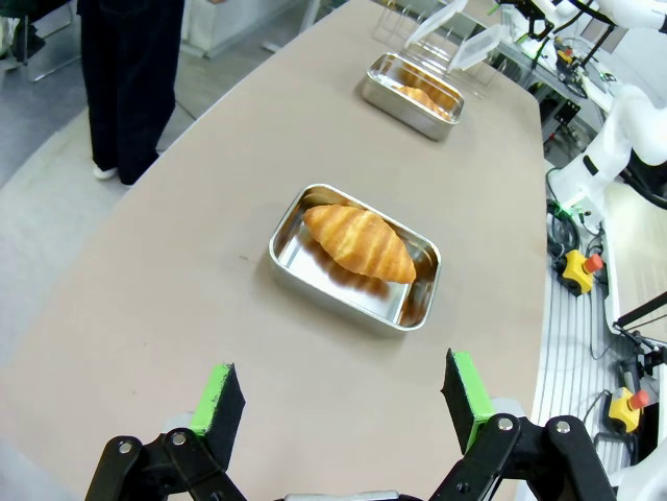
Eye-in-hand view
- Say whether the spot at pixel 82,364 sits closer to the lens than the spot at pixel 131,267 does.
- yes
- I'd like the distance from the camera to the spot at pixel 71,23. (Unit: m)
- roughly 1.740 m
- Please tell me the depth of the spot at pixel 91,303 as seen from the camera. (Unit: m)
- roughly 0.340 m
